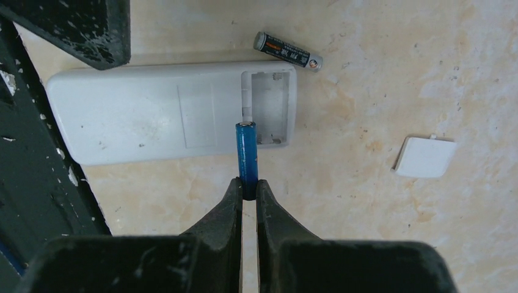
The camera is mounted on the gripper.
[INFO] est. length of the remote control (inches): 5.2
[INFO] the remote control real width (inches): 2.1
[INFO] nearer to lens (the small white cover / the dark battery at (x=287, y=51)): dark battery
